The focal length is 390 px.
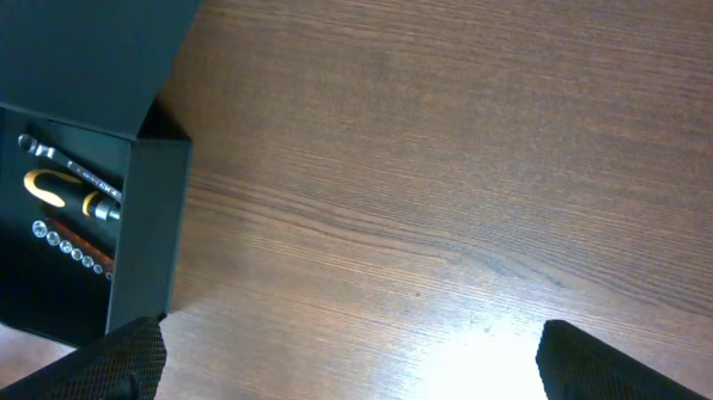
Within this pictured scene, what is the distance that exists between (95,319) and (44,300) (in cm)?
5.9

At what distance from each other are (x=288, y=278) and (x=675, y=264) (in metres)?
0.34

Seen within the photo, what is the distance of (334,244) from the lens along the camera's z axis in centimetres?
35.9

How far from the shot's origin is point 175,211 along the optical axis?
360 mm

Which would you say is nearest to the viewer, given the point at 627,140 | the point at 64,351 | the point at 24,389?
the point at 24,389

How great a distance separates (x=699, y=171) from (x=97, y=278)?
55.6 cm

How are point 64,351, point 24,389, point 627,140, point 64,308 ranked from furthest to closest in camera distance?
point 64,351, point 64,308, point 627,140, point 24,389

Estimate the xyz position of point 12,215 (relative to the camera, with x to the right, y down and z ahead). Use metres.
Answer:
(-0.354, 0.016, 0.391)

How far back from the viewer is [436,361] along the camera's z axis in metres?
0.37

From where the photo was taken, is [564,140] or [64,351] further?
[64,351]

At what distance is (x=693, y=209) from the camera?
0.32 metres

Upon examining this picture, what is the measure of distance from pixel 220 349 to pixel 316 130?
240 millimetres

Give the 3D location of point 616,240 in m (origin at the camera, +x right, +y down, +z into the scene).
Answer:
(0.221, 0.034, 0.331)

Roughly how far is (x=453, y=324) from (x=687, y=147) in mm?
241

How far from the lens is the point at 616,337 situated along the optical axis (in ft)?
1.13

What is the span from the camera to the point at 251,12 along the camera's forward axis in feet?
1.10

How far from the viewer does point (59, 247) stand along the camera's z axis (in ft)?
1.28

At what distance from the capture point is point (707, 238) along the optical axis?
12.71 inches

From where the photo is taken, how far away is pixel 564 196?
330mm

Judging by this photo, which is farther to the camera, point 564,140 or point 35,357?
point 35,357

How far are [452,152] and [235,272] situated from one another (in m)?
0.23

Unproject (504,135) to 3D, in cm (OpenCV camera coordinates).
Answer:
(12.4, -5.5, 32.8)

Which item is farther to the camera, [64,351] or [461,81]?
[64,351]
